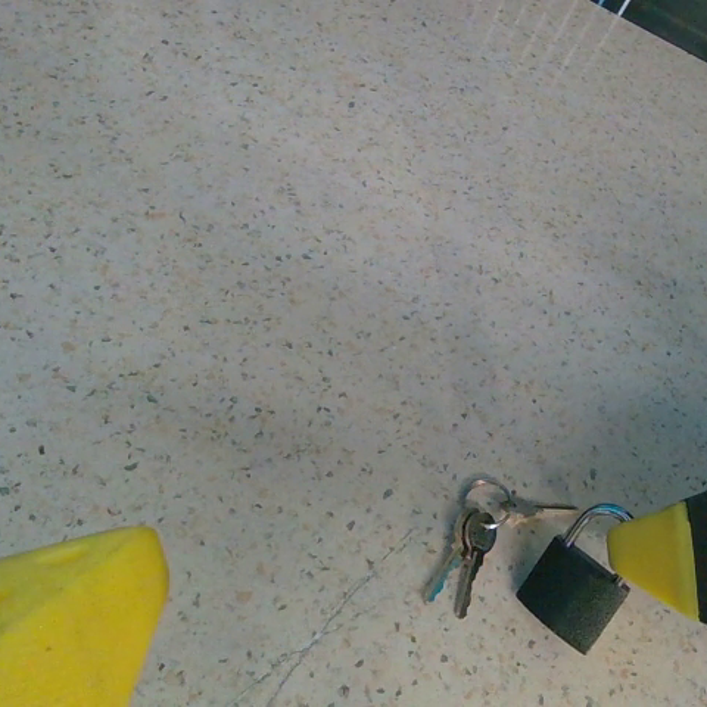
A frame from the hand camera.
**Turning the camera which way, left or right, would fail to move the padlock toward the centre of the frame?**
Left.

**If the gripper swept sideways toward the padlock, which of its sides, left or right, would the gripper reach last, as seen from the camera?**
Right.

